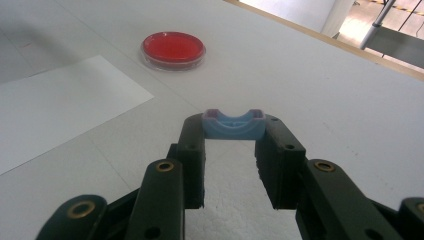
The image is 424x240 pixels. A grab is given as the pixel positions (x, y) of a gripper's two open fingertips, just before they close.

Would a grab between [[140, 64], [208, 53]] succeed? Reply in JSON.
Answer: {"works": true}

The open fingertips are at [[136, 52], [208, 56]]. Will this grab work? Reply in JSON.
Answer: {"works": true}

